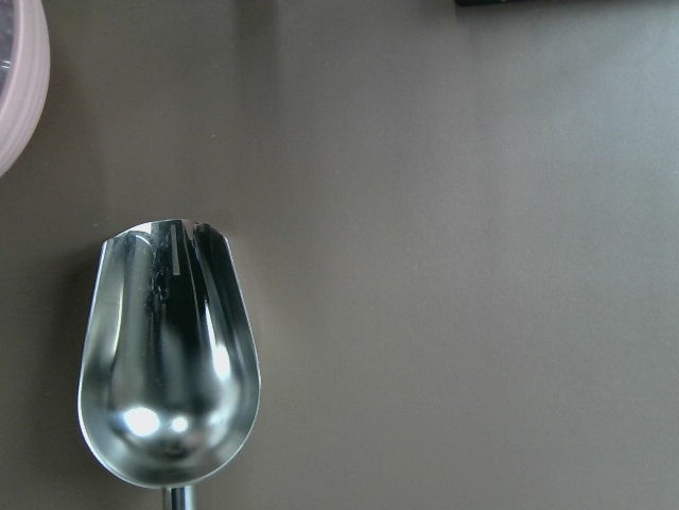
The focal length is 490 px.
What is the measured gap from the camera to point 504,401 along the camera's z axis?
332 mm

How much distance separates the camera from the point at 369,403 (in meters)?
0.32

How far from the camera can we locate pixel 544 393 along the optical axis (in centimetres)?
33.6

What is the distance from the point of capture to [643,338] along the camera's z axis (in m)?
0.34

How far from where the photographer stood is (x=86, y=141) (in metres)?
0.29

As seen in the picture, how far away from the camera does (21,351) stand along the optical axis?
294 millimetres

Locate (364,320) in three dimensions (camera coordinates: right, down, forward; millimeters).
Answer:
(15, 43, 318)

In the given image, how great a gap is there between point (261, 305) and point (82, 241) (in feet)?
0.37

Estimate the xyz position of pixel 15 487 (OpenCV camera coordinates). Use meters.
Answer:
(-0.198, 0.142, 0.296)

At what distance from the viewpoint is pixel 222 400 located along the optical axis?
0.29 m

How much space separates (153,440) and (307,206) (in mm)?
163

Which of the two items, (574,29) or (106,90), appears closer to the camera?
(106,90)

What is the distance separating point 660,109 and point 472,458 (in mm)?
271

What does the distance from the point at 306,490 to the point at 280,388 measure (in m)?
0.07

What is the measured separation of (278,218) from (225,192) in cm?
3.6

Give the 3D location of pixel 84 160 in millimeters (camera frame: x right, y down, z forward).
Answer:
(-154, -55, 294)

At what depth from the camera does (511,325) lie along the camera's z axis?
331 mm

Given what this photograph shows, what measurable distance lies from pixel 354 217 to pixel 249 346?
4.07 inches

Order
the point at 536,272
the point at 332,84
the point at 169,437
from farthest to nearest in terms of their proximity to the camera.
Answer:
the point at 536,272 > the point at 332,84 > the point at 169,437

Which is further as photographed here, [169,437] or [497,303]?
[497,303]

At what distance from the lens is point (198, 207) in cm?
30.2

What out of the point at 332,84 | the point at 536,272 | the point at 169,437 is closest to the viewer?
the point at 169,437
